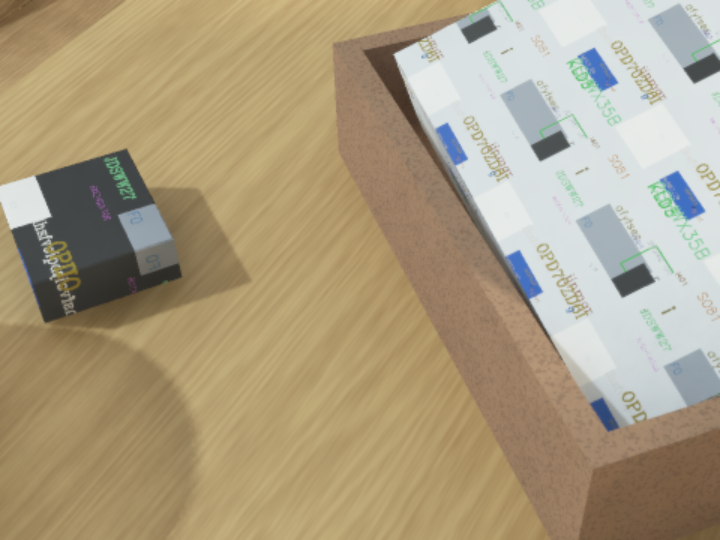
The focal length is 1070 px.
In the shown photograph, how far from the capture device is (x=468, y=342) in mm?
490

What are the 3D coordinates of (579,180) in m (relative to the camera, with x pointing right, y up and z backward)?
(0.094, 0.038, -0.461)

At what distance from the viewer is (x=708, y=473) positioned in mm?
417

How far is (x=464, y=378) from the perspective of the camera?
1.677ft

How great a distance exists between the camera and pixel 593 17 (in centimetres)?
49.4

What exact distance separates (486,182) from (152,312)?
19.1 centimetres

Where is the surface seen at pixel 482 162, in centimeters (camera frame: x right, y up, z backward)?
(5.4, 4.7, -47.7)

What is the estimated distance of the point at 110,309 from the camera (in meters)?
0.56

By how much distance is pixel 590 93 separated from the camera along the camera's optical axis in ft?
1.57

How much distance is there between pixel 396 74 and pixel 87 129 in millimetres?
201

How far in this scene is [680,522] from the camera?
1.437 ft

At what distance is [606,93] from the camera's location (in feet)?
1.56
